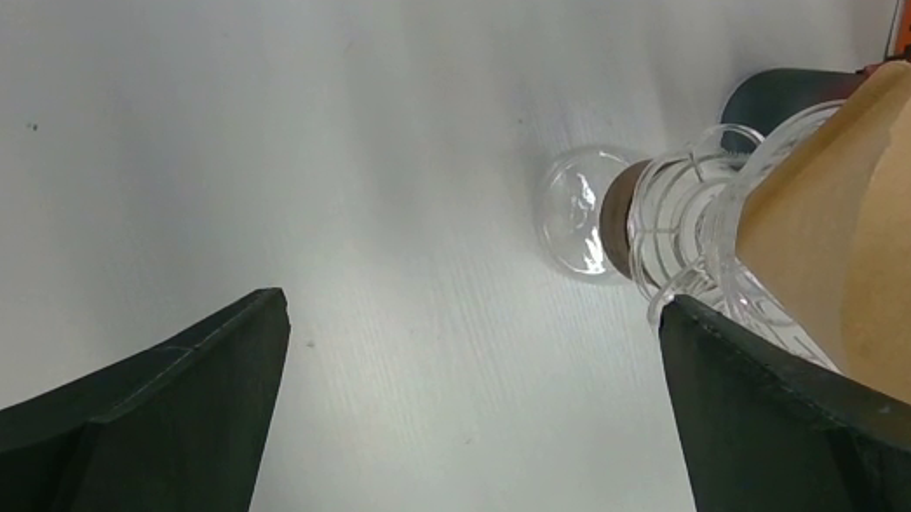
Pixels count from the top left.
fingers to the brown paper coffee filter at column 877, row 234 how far 135 millimeters.
